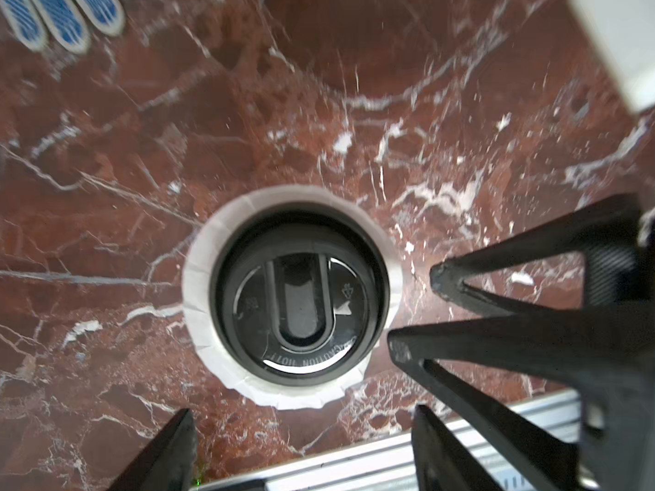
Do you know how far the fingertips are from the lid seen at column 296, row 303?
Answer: The lid seen at column 296, row 303 is 5.1 centimetres away.
